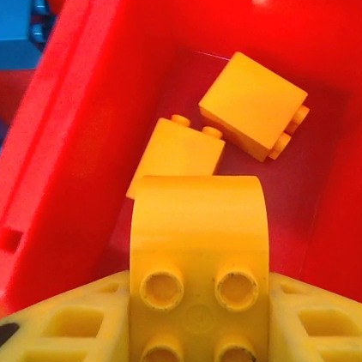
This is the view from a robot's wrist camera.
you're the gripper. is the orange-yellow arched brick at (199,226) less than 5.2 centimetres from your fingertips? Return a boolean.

True

